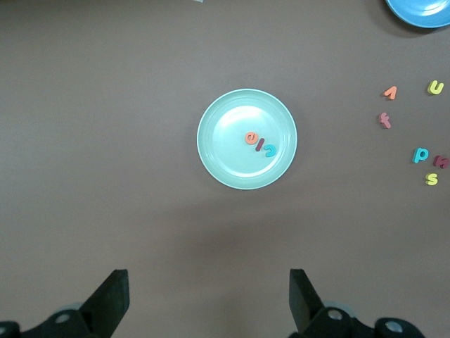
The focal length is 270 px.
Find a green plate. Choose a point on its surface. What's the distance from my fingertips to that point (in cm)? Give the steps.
Where the fingertips would meet: at (210, 275), depth ≈ 16.4 cm
Green plate: at (232, 158), depth ≈ 55.9 cm
Ahead = object depth - fingertip depth = 55.9 - 16.4 = 39.5 cm
Right of the fingertips ≈ 2.1 cm
Down from the fingertips ≈ -9.0 cm
Straight-line distance = √(ahead² + right² + down²) = √(39.5² + 2.1² + (-9.0)²) = 40.6 cm
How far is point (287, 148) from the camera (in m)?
0.547
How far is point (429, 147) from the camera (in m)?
0.561
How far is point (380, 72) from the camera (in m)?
0.543
